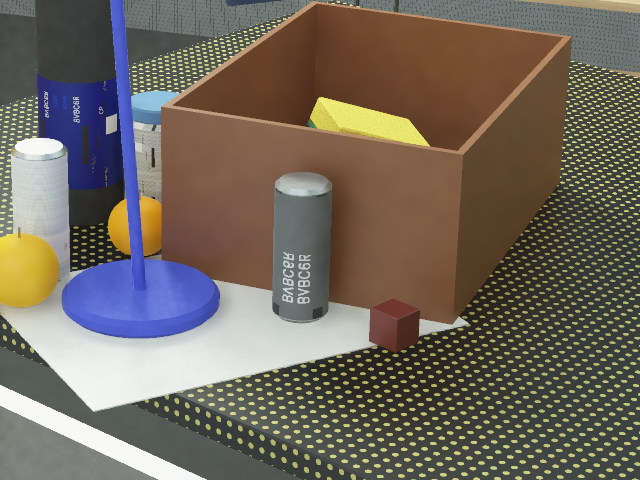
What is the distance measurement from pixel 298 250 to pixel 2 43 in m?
3.50

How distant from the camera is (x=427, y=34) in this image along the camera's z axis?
2.13m

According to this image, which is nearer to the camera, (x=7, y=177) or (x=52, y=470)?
(x=52, y=470)

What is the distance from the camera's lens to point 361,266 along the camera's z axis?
180.9 cm

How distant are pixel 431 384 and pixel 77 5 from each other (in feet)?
1.76

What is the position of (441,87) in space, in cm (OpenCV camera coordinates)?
(13.6, -17.0, 214.3)

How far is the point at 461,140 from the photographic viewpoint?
215.7cm

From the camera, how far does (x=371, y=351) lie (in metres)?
1.74

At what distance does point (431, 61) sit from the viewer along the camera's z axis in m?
2.14

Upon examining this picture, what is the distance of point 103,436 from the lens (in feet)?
4.14

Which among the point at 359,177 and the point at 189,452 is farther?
the point at 189,452

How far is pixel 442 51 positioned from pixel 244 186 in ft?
1.31

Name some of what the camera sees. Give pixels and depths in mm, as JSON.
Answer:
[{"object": "can", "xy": [301, 247], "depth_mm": 1754}]

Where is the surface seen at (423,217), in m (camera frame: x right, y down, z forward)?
(0.095, -0.021, 1.766)

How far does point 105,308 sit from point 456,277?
0.33 m

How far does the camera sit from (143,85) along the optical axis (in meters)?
2.41

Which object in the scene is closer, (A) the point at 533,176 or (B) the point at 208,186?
(B) the point at 208,186

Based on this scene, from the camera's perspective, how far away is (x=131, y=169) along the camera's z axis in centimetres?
177.6
